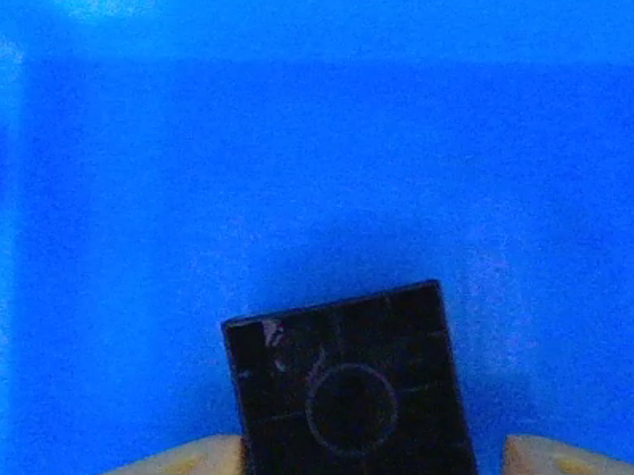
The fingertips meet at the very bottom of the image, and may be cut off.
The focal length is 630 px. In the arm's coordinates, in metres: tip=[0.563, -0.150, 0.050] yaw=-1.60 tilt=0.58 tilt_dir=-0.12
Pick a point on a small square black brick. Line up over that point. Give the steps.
Small square black brick: pixel (351, 409)
Going straight down, the gripper lands at: (374, 470)
Offset right in the image ≈ -0.003 m
Offset up in the image ≈ 0.009 m
Image right, in the arm's axes = (cos(yaw), sin(yaw)) = (cos(-1.60), sin(-1.60)) = (-0.029, -1.000)
Image up, in the arm's axes = (-sin(yaw), cos(yaw)) = (1.000, -0.029)
Move = offset right · image right + offset up · image up = -0.003 · (-0.029, -1.000) + 0.009 · (1.000, -0.029) = (0.009, 0.003) m
Target = tip + move = (0.563, -0.150) + (0.009, 0.003) = (0.572, -0.147) m
Length of the move = √(0.009² + 0.003²) = 0.009 m
Lined up already (within 0.02 m)? 0.009 < 0.02, so yes
